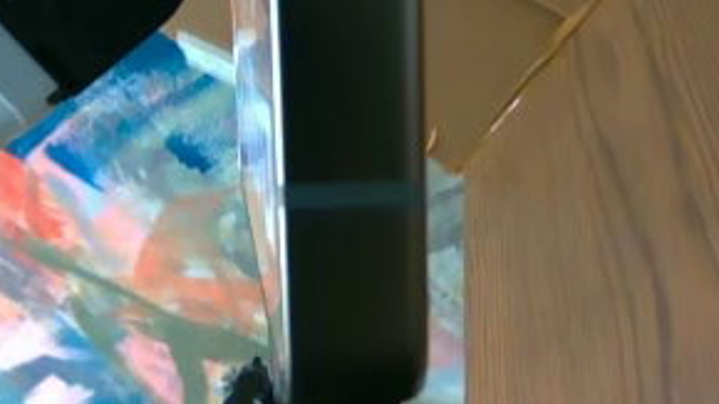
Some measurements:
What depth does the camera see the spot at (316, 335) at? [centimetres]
About 6.6 centimeters
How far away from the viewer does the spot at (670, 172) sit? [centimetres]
About 53.6 centimeters
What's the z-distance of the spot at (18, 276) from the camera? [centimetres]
About 110.5 centimeters
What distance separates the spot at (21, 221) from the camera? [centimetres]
About 103.2 centimeters
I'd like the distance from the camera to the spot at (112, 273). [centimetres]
About 107.7 centimeters
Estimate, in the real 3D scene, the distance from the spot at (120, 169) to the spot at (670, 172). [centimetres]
About 64.2 centimeters
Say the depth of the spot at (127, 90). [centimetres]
About 87.4 centimeters
